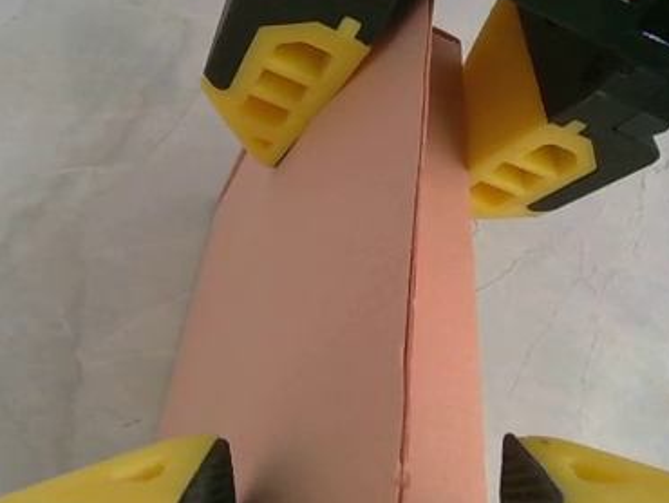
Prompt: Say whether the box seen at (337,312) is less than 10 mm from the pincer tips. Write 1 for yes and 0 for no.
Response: 0

